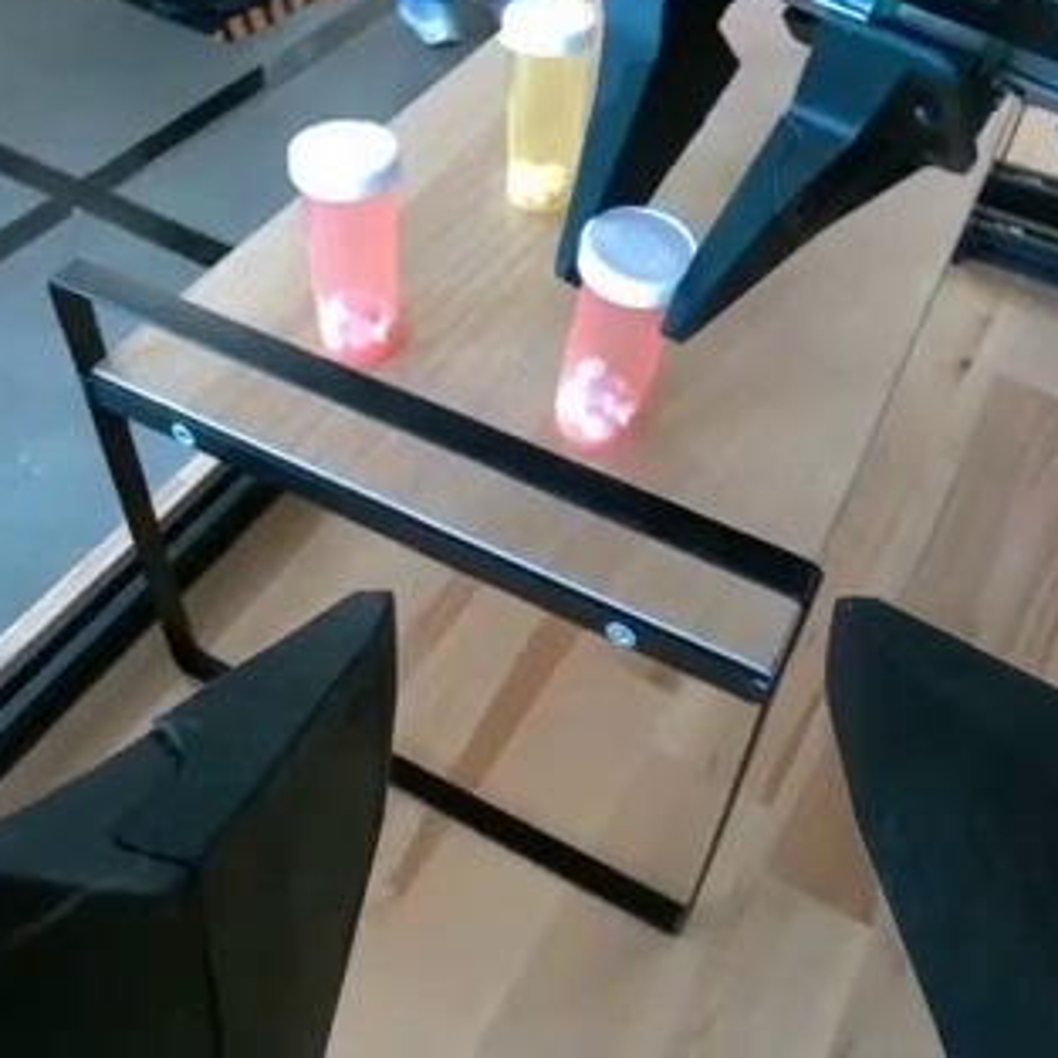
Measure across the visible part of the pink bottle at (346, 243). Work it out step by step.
True span ≈ 2.2 cm
Opposite edges: (309, 243), (397, 243)
Span in pixels = 397 - 309 = 88 px
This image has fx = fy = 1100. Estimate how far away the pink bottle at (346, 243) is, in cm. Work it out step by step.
Depth = focal length * true span / span in pixels = 1100 * 2.2 / 88 = 27.5 cm
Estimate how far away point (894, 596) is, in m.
0.441
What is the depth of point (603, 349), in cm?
27.0
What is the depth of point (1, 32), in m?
2.377
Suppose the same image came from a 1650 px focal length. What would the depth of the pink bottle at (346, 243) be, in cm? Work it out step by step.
Depth = focal length * true span / span in pixels = 1650 * 2.2 / 88 = 41.3 cm
